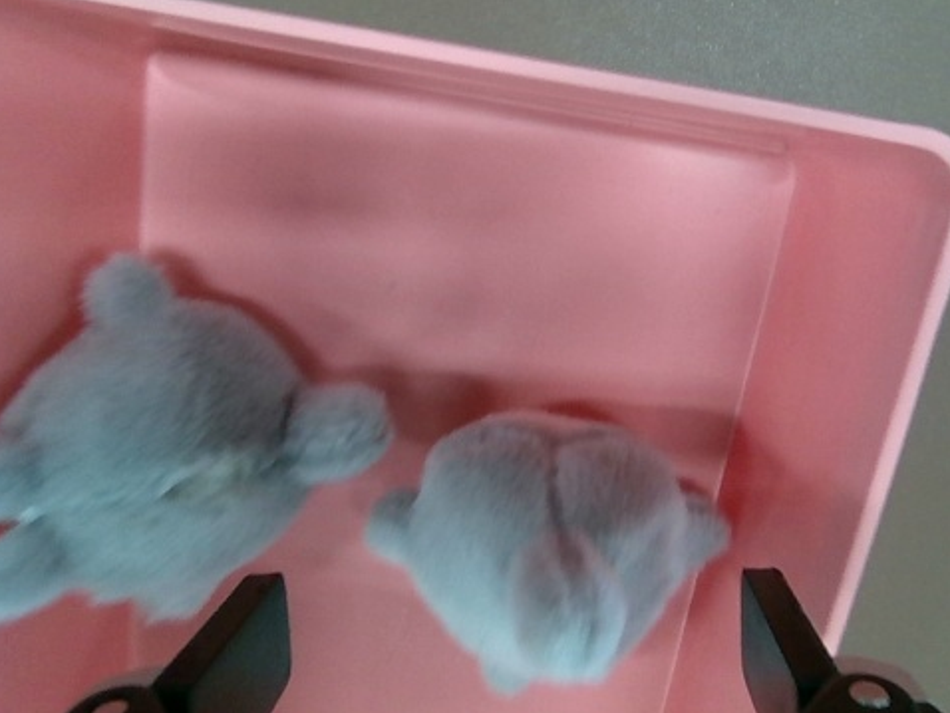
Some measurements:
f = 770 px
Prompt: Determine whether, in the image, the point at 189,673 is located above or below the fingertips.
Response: below

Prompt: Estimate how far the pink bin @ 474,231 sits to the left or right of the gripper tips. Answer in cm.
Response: left: 1.9 centimetres

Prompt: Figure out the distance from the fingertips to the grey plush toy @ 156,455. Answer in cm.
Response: approximately 11.3 centimetres

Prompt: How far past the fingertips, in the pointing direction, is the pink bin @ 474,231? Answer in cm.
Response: approximately 10.7 centimetres

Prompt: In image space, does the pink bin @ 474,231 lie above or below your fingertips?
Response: above

